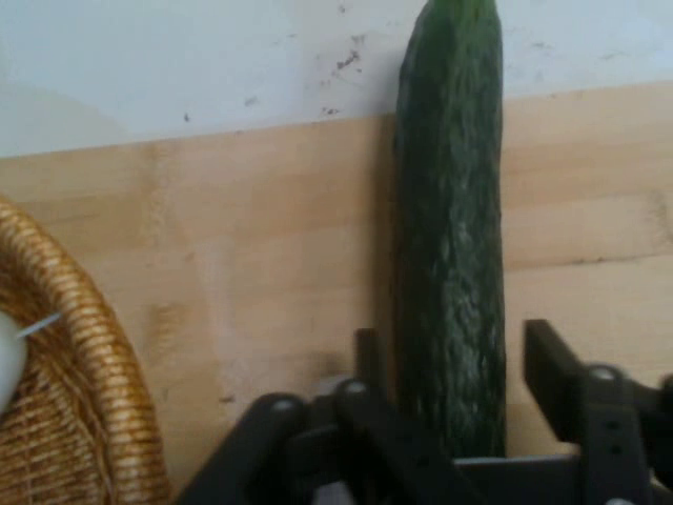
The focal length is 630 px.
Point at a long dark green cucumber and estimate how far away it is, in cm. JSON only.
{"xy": [452, 210], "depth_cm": 20.7}
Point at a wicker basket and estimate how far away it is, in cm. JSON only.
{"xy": [74, 347], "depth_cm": 16.4}
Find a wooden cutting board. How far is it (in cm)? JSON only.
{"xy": [263, 233], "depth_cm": 25.0}
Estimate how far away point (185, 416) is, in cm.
23.0
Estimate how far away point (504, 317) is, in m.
0.209
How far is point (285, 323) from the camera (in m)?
0.238
